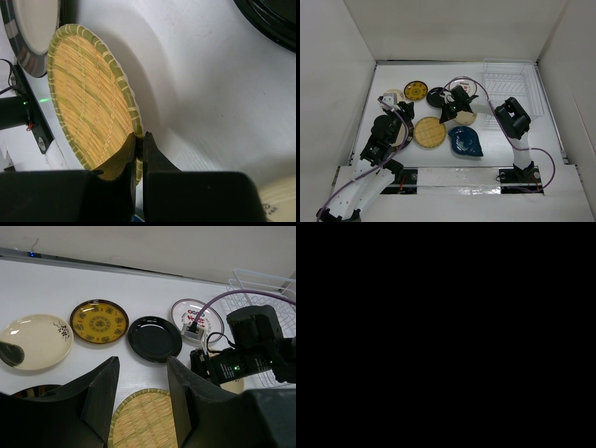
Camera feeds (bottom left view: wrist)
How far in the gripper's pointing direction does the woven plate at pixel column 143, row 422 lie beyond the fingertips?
approximately 1.6 cm
